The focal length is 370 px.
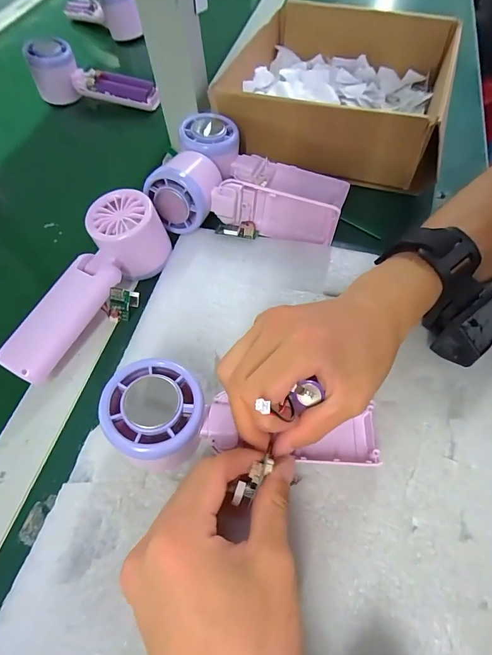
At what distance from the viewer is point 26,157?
56.2 centimetres

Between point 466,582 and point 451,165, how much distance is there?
955 mm

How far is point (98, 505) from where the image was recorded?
0.23 meters

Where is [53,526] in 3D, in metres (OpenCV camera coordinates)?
(-0.117, 0.121, 0.223)

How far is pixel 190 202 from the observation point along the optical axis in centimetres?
31.5

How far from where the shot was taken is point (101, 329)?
302 millimetres

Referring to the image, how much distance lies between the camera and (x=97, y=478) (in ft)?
0.77

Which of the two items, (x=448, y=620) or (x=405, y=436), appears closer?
(x=448, y=620)

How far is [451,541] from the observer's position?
20.6 cm

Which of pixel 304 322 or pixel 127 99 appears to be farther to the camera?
pixel 127 99

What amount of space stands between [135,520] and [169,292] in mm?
171

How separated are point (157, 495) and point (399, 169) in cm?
34.7

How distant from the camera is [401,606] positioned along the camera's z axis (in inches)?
7.57

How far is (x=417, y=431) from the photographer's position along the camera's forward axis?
0.24 metres

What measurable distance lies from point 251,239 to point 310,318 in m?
0.16

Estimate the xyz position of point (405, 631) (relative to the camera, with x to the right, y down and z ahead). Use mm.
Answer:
(83, 159, 187)

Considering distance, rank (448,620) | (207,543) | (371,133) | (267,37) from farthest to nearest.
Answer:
(267,37), (371,133), (448,620), (207,543)

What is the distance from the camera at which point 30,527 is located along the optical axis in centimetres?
23.1

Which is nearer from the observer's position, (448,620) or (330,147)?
(448,620)

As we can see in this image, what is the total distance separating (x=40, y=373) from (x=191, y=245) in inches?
6.32

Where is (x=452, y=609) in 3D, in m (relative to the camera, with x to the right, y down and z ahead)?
(0.109, 0.149, 0.189)

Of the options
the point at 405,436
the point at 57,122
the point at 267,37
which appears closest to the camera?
the point at 405,436

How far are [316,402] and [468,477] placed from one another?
11.0 centimetres
